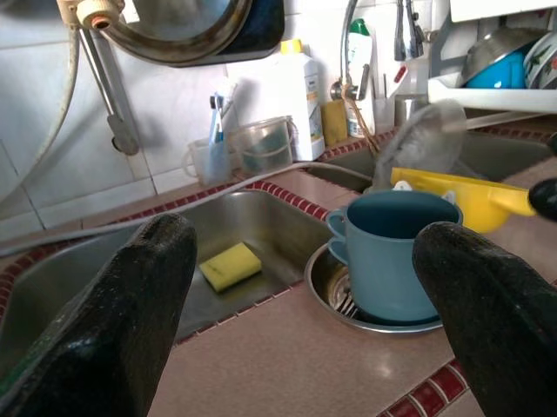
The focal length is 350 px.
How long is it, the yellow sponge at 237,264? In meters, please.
Probably 0.094 m.
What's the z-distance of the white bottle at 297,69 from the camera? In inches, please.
24.6 in or so.
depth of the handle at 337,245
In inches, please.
Roughly 12.3 in.
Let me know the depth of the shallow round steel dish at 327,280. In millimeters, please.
Roughly 322 mm from the viewpoint.
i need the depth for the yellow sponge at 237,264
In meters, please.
I'd say 0.622 m.
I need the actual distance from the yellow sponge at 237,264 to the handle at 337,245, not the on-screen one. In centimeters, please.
Straight line: 34.1 cm.
